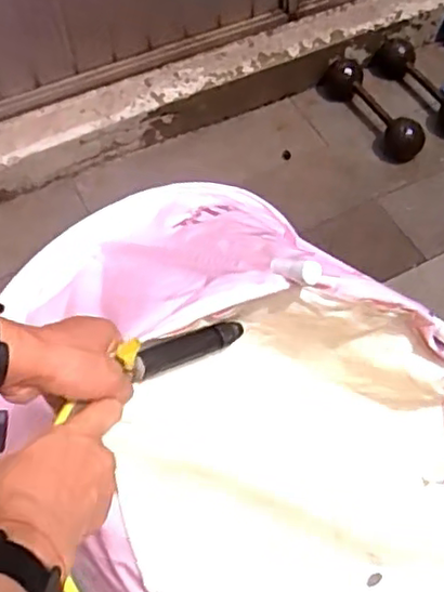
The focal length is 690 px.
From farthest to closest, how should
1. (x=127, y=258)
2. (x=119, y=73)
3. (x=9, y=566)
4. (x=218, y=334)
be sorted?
1. (x=119, y=73)
2. (x=127, y=258)
3. (x=218, y=334)
4. (x=9, y=566)

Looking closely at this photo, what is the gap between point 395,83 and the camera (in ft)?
5.767

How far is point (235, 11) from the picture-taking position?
160.9cm

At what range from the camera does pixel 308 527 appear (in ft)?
2.618

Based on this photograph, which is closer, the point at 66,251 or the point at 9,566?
the point at 9,566

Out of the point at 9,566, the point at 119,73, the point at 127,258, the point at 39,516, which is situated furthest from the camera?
the point at 119,73

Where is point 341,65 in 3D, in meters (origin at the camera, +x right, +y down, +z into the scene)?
(0.308, -0.595, 1.706)

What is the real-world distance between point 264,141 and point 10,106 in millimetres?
596

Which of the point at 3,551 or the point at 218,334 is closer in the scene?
the point at 3,551

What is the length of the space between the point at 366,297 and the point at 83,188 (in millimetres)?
1083

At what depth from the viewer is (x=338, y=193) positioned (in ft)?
5.283

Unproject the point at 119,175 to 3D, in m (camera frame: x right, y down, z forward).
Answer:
(-0.243, -0.294, 1.662)

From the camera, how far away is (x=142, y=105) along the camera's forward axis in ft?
5.281

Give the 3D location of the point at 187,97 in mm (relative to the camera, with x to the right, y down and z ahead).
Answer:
(-81, -480, 1633)

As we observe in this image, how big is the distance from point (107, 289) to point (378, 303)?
34.7cm

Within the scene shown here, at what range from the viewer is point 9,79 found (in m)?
1.537

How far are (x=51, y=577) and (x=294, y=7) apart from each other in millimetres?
1609

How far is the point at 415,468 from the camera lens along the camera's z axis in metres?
1.031

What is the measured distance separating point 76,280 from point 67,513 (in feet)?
2.253

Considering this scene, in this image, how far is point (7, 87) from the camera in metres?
1.550

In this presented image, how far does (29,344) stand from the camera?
0.498 metres

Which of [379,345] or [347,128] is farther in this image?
[347,128]

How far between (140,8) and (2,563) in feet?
4.436
